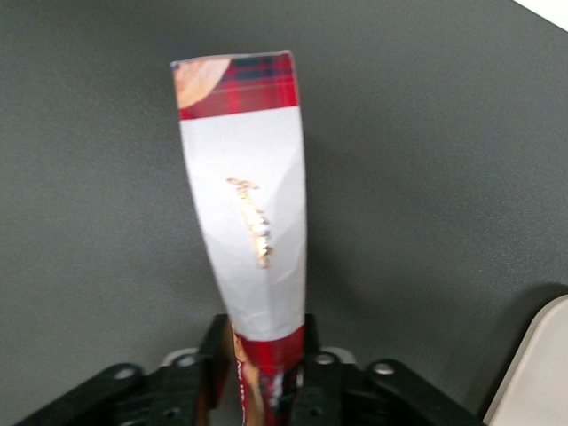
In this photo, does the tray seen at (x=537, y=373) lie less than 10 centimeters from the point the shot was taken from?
no
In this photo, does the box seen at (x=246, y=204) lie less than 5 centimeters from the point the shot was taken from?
no
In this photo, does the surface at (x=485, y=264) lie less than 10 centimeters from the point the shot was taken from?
no
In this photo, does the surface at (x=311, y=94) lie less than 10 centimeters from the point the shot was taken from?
no
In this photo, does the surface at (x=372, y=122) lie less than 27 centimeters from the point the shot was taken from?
yes
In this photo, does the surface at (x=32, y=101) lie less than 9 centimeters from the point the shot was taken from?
no
